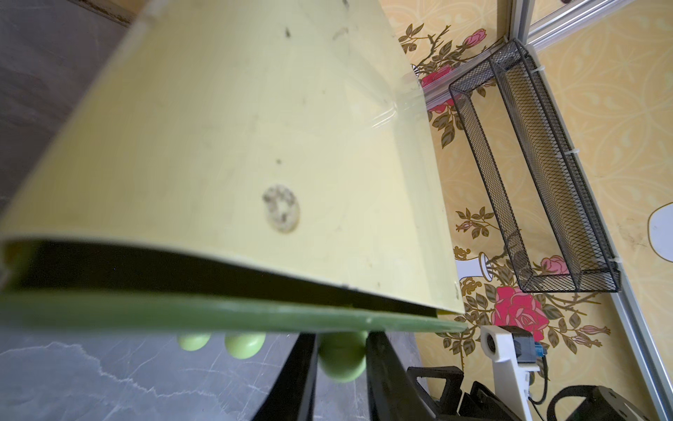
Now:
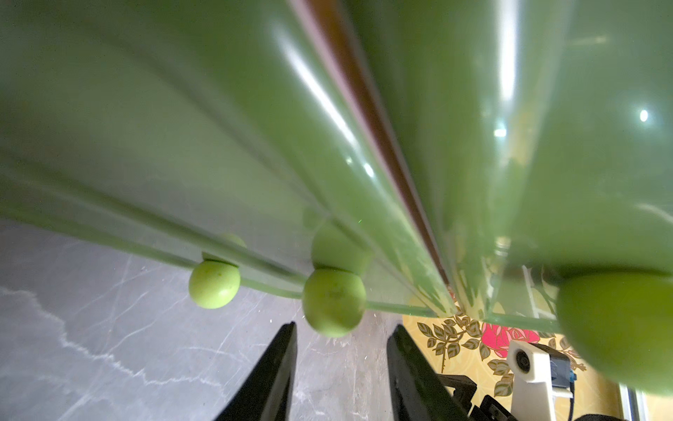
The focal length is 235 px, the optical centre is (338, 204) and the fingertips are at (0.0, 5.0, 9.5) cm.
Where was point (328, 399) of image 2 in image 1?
[324, 404]
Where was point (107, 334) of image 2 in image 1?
[126, 365]
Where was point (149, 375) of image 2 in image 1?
[158, 390]
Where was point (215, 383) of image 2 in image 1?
[211, 394]
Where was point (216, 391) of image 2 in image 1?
[212, 400]
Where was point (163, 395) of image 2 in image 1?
[170, 404]
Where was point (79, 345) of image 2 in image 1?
[110, 373]
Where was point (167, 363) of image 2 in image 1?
[170, 382]
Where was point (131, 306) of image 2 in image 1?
[141, 344]
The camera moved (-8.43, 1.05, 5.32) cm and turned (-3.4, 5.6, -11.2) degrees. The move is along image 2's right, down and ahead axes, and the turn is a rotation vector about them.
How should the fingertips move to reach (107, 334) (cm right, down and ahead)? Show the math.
In image 1: (126, 365)
Lens distortion: small
With the camera's turn undone = (126, 365) rotated by (3.4, -5.6, 11.2) degrees = (60, 312)
Disparity in x = 60 − 107 = -47 px
Pixels from centre = 60 − 338 = -278 px
Depth = (focal length × move right − pixels from centre × move ahead) ÷ disparity = (235 × (-8.43) − (-278) × 5.32) ÷ (-47) = (-1981.05 − (-1478.96)) ÷ (-47) = -502.09 ÷ (-47) = 10.7 cm
Right of the camera ≈ -10.6 cm
Down from the camera ≈ 5.6 cm
From the fingertips = (right, down, depth) − fingertips = (-10.6, 5.6, 10.7) − (0.0, 5.0, 9.5) = (-10.6, 0.6, 1.2) cm
Between the fingers? no
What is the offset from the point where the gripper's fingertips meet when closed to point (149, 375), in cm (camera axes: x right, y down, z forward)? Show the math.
In image 1: (158, 390)
Lens distortion: small
With the camera's turn undone = (158, 390) rotated by (3.4, -5.6, 11.2) degrees = (93, 342)
Disparity in x = 93 − 149 = -56 px
Pixels from centre = 93 − 338 = -245 px
Depth = (focal length × move right − pixels from centre × move ahead) ÷ disparity = (235 × (-8.43) − (-245) × 5.32) ÷ (-56) = (-1981.05 − (-1303.4)) ÷ (-56) = -677.65 ÷ (-56) = 12.1 cm
Right of the camera ≈ -9.8 cm
Down from the camera ≈ 8.3 cm
From the fingertips = (right, down, depth) − fingertips = (-9.8, 8.3, 12.1) − (0.0, 5.0, 9.5) = (-9.8, 3.3, 2.6) cm
Between the fingers? no
